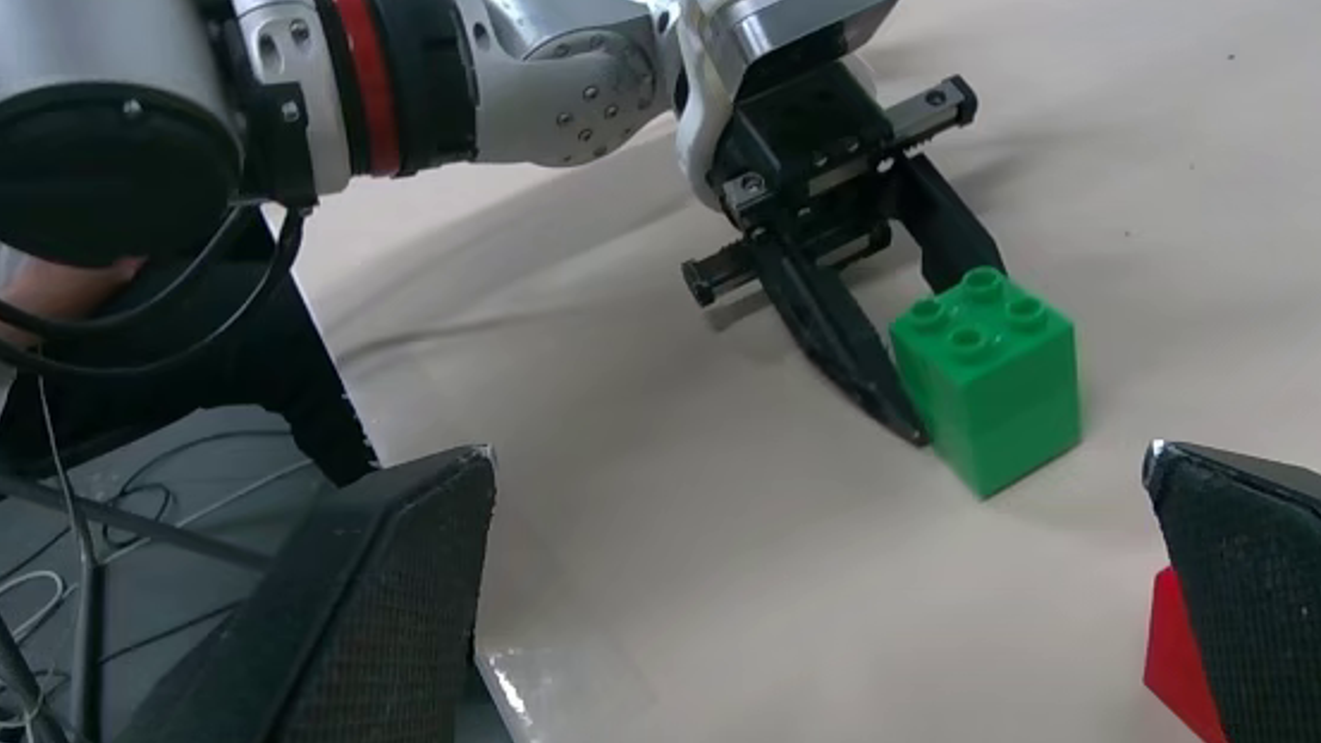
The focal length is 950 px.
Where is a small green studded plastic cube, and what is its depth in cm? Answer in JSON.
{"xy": [985, 354], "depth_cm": 20.3}
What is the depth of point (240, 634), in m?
0.06
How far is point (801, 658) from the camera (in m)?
0.20
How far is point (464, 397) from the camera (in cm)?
30.1
